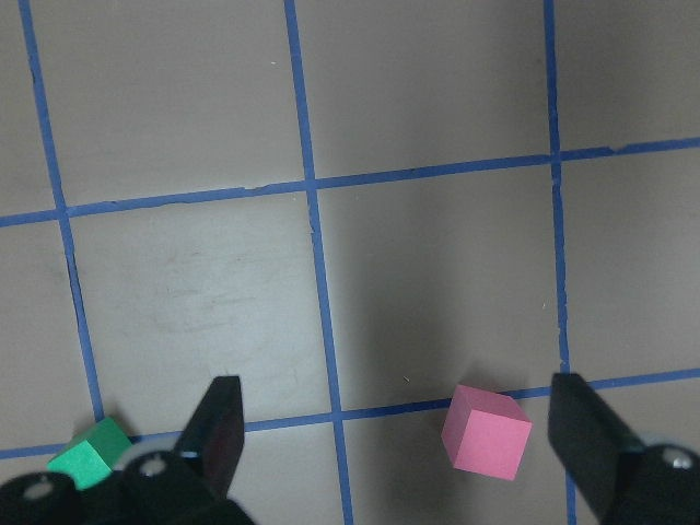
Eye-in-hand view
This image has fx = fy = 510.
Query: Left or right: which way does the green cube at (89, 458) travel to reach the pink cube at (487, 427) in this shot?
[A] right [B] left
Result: [A]
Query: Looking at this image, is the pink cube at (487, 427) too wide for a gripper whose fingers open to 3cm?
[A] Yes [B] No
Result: [A]
